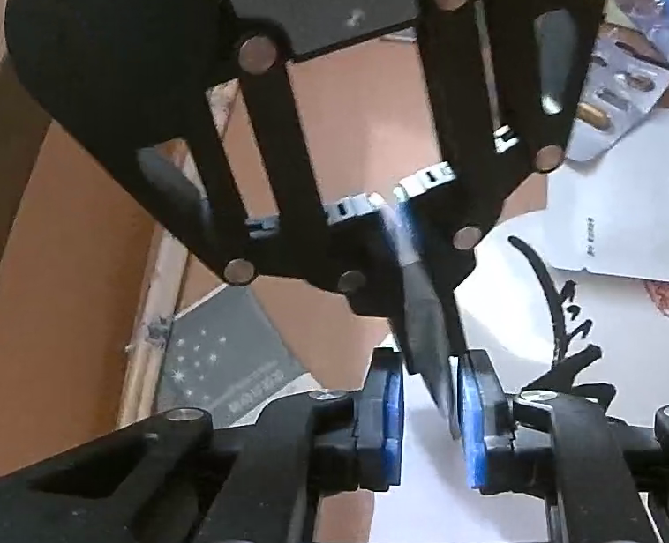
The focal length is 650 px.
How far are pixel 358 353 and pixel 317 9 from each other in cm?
14.0

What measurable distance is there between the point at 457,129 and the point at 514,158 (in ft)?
0.062

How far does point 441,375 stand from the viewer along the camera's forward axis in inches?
6.70

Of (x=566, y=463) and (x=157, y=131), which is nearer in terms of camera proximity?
(x=566, y=463)

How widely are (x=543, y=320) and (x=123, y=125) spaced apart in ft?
0.546

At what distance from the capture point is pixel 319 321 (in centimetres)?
24.2

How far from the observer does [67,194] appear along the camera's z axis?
0.635 ft

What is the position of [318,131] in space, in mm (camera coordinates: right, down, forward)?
(-8, -61, 288)

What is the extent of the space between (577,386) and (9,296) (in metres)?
0.183

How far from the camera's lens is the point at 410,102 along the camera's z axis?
29.3cm

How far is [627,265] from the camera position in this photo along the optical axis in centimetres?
23.4

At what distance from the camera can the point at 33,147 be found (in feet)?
0.554

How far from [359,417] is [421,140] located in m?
0.196

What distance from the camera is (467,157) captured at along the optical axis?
0.489 feet

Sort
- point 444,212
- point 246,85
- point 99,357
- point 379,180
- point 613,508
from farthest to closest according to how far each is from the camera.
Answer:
1. point 379,180
2. point 99,357
3. point 444,212
4. point 246,85
5. point 613,508

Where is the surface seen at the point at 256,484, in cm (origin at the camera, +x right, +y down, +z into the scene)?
(-1.0, 2.6, 7.6)

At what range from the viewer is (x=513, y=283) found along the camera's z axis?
241 millimetres

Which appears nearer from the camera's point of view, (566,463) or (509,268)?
(566,463)

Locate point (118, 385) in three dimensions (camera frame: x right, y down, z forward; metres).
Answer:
(-0.080, 0.043, 0.234)

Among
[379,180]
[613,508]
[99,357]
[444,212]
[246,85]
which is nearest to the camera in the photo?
[613,508]

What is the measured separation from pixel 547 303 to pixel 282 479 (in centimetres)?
18.0

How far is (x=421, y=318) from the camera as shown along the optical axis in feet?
0.545

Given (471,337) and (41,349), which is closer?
(41,349)
